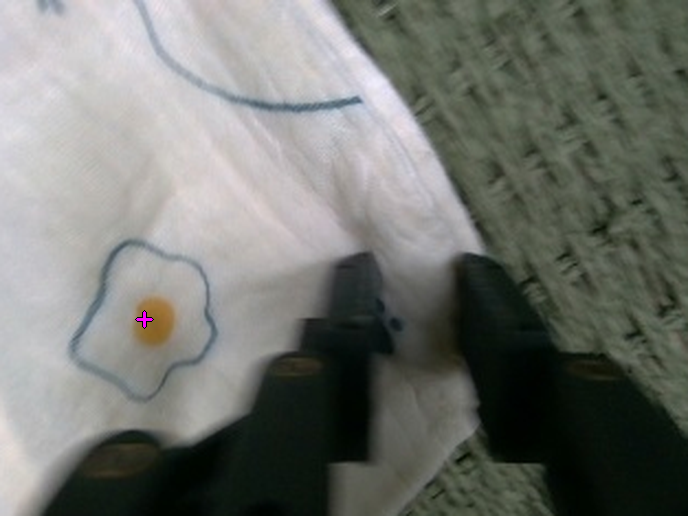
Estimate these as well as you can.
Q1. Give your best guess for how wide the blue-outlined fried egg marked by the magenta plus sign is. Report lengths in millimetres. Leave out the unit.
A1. 25

